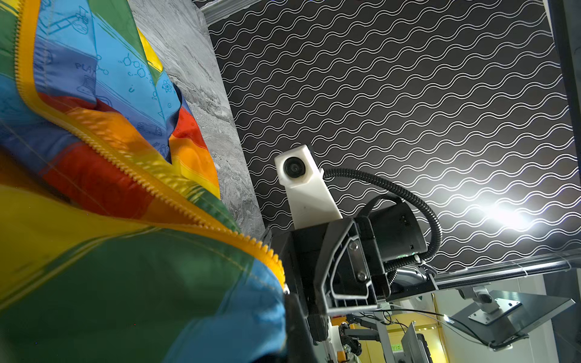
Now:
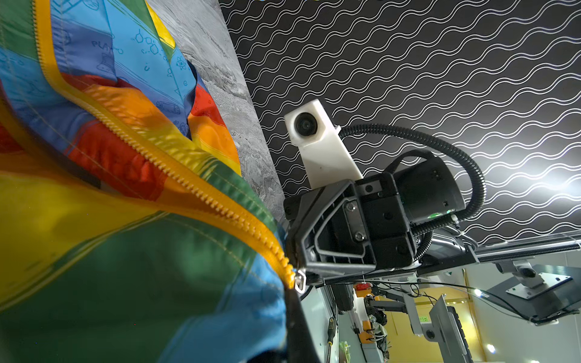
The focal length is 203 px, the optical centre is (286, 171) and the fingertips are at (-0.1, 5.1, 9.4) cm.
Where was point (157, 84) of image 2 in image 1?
[141, 106]
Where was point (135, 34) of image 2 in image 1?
[123, 57]
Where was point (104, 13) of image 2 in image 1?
[93, 37]
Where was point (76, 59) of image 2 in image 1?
[56, 79]
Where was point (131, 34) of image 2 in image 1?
[119, 57]
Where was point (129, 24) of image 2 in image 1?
[118, 48]
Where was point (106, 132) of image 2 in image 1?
[92, 155]
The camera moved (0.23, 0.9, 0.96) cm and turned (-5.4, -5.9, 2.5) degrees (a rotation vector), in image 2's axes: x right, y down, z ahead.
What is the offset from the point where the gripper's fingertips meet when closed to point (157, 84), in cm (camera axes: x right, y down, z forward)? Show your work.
Same point in image 1: (141, 106)
Lens distortion: small, but non-square pixels can throw off triangulation
Depth ≈ 22.8 cm
Right of the camera ≈ -14.4 cm
Down from the camera ≈ -9.1 cm
Offset = (right, down, depth) - fingertips = (-14.4, -9.1, 22.8) - (-0.1, 5.1, 9.4) = (-14.3, -14.2, 13.4) cm
Between the fingers? no
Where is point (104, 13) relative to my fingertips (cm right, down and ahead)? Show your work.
Same point in image 1: (93, 37)
Lens distortion: small
Corrected for the turn = (93, 37) rotated by (5.4, 5.9, -2.5) degrees = (113, 30)
Shift in y = 30 - 13 = 17 px
Pixels from centre = 30 - 171 = -141 px
Depth = (focal length × move down - pixels from centre × move ahead) / shift = (203 × 0.9 - (-141) × 0.96) / 17 = (182.7 - (-135.36)) / 17 = 318.06 / 17 = 18.7 cm
Right of the camera ≈ -16.8 cm
Down from the camera ≈ -13.6 cm
Offset = (right, down, depth) - fingertips = (-16.8, -13.6, 18.7) - (-0.1, 5.1, 9.4) = (-16.7, -18.7, 9.3) cm
Between the fingers? no
